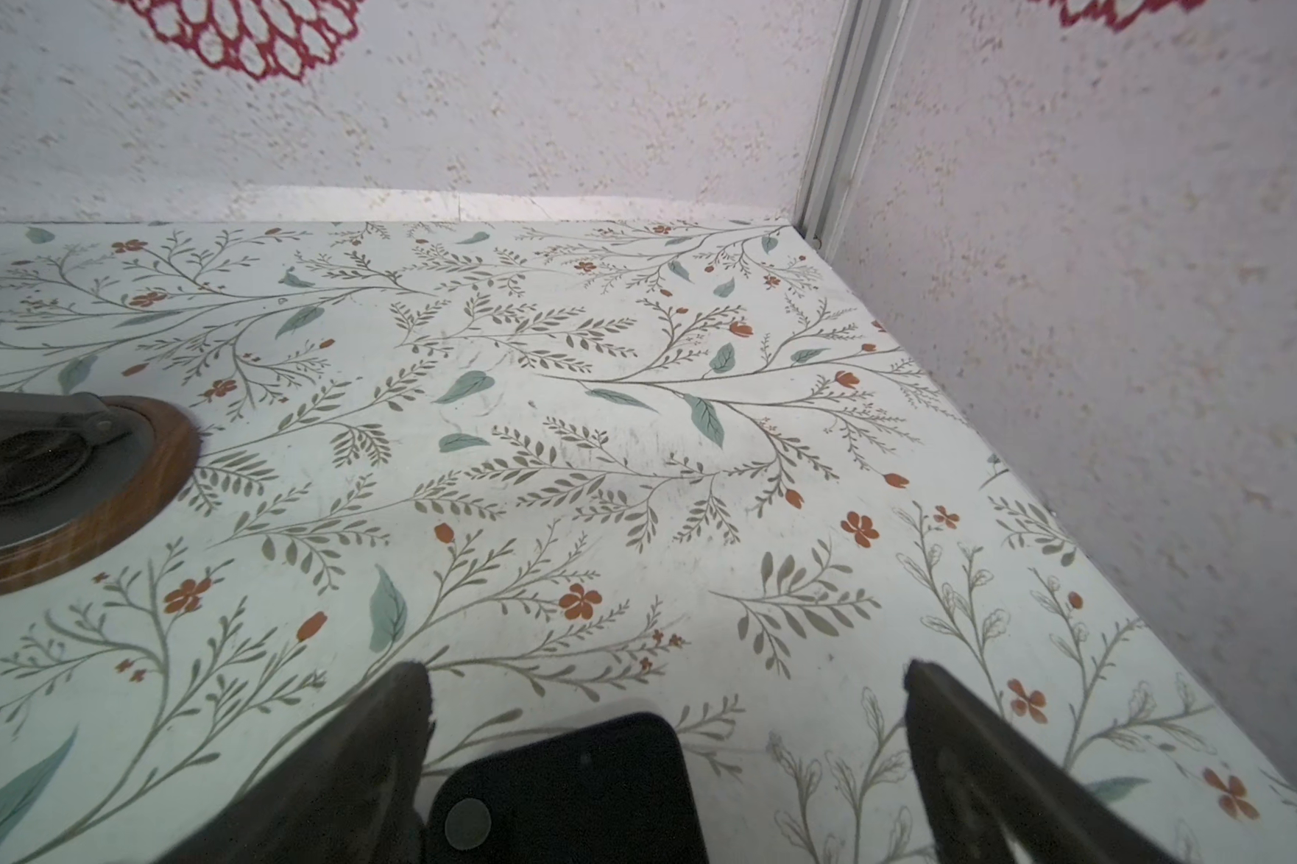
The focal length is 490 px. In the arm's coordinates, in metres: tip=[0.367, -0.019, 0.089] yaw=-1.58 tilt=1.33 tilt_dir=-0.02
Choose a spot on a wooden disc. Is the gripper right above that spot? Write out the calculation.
Wooden disc: at (126, 516)
Spot straight below the gripper: (647, 798)
Offset right in the image ~ -0.202 m
Offset up in the image ~ 0.081 m
Image right, in the arm's axes = (cos(yaw), sin(yaw)) = (cos(-1.58), sin(-1.58)) = (-0.009, -1.000)
Image up, in the arm's axes = (-sin(yaw), cos(yaw)) = (1.000, -0.009)
Move = offset right * image right + offset up * image up = -0.202 * (-0.009, -1.000) + 0.081 * (1.000, -0.009) = (0.083, 0.201) m
New position = tip + move = (0.367, -0.019) + (0.083, 0.201) = (0.450, 0.182) m
Length of the move = sqrt(0.083**2 + 0.201**2) = 0.217 m
Lined up (within 0.02 m)? 0.217 >= 0.02, so no
